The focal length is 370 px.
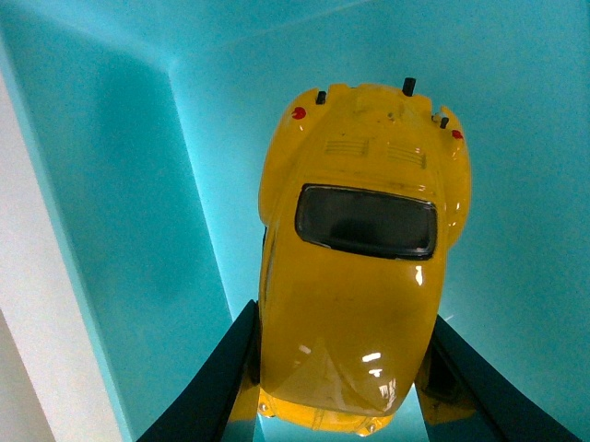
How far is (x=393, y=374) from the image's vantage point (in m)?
0.074

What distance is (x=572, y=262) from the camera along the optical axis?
198 mm

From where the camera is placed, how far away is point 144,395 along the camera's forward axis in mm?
156

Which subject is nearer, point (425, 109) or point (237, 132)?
point (425, 109)

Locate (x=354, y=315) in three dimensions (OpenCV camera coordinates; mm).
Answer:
(11, 17, 71)

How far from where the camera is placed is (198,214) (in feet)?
0.733

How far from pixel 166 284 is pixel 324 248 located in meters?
0.139

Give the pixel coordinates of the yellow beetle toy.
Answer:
(359, 250)

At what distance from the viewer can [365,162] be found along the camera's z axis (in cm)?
7.0

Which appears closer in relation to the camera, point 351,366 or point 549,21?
point 351,366

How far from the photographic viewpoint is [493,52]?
0.185 m

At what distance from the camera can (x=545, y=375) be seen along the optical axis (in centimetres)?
21.2

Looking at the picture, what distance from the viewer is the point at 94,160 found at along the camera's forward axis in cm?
15.1

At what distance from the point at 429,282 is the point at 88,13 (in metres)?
0.168

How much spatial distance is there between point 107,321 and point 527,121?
8.65 inches

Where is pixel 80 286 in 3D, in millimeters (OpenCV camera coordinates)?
(-79, 22, 135)

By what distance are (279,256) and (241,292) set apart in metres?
0.168

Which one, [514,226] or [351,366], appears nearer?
[351,366]
